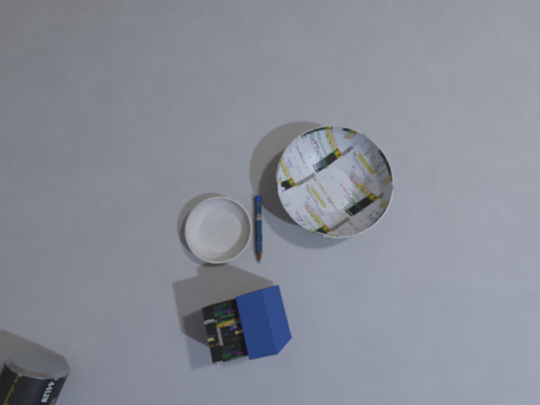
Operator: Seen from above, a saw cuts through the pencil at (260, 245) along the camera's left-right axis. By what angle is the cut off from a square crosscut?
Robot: About 2°
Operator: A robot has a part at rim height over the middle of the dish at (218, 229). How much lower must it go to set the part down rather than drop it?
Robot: About 0.7 inches
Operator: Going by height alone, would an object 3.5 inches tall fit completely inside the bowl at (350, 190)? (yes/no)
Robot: No
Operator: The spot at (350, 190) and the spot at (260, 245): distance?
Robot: About 6.5 inches
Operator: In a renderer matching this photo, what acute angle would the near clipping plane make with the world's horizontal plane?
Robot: About 14°
